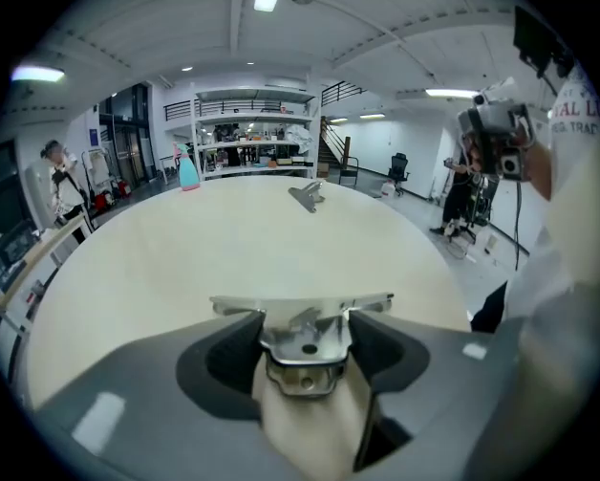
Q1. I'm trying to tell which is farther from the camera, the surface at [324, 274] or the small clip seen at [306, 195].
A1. small clip seen at [306, 195]

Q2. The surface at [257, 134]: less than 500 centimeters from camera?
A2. Yes

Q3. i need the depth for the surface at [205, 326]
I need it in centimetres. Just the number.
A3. 7.2

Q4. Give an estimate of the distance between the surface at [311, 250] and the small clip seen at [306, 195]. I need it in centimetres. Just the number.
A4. 20.8

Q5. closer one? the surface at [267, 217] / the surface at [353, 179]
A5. surface at [267, 217]

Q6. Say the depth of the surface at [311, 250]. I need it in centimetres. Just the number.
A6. 20.9

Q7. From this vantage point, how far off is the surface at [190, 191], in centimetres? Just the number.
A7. 49.4

